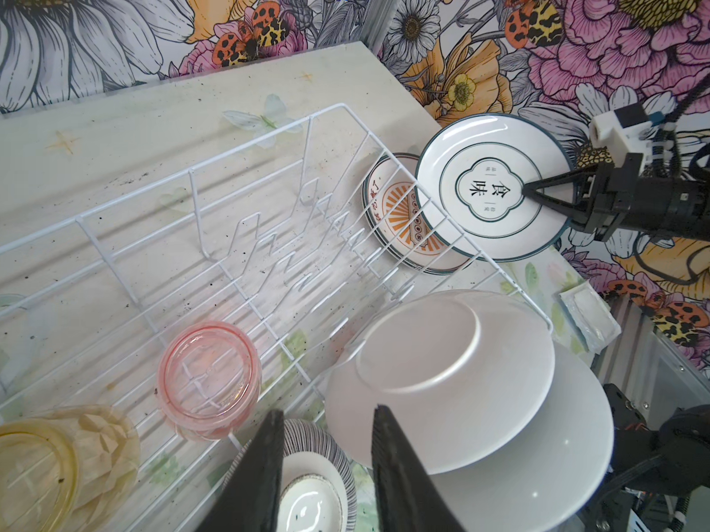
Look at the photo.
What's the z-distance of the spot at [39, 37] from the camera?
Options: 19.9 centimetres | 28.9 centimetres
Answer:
28.9 centimetres
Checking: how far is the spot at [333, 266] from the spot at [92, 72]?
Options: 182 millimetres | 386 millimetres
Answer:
386 millimetres
